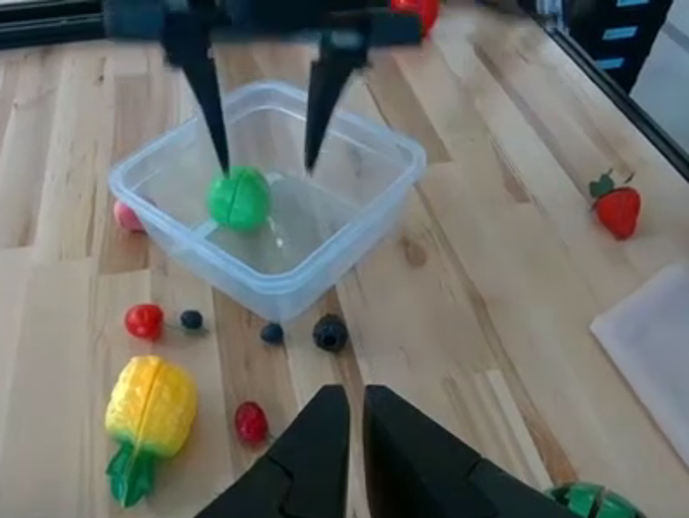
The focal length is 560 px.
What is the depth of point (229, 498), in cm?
6.4
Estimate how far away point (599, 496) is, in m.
0.264
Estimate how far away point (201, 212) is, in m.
0.449
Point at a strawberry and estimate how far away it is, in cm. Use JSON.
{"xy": [617, 201], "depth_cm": 42.2}
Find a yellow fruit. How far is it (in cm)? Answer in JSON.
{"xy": [153, 404], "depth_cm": 30.5}
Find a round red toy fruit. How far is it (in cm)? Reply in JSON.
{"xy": [251, 427], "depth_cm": 32.7}
